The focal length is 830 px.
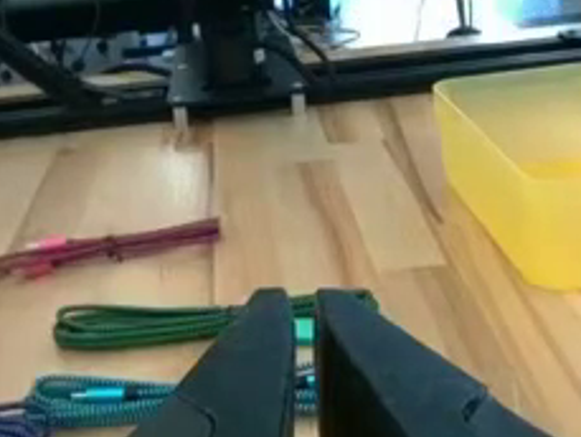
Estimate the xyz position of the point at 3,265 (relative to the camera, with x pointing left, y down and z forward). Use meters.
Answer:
(0.179, 0.029, 0.505)

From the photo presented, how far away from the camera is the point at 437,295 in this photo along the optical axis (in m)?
0.455

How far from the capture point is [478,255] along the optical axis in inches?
19.25

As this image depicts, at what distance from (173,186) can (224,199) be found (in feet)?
0.167

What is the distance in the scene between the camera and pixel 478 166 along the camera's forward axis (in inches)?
19.64

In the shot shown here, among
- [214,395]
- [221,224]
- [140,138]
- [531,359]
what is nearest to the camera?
[214,395]

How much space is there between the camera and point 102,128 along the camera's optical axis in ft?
2.437

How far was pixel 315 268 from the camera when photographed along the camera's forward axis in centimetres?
48.8

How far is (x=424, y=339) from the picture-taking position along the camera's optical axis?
1.374ft

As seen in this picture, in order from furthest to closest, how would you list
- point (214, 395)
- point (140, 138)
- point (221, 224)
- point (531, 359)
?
point (140, 138)
point (221, 224)
point (531, 359)
point (214, 395)

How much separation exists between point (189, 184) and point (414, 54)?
30.7 cm

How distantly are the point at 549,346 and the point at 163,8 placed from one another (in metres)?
0.773

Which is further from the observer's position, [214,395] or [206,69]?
[206,69]

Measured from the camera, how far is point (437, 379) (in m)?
0.080

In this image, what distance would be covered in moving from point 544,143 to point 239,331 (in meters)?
0.556

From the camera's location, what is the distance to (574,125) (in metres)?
0.605

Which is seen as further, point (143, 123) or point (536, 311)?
point (143, 123)

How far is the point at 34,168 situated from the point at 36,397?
328 millimetres

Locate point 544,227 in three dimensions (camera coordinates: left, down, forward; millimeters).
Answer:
(-127, 4, 427)

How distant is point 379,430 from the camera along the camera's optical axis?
7.6 cm

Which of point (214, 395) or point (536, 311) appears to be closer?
point (214, 395)

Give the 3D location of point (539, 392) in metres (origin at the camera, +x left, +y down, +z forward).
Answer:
(-0.109, 0.077, 0.378)

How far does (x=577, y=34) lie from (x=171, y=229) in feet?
1.653
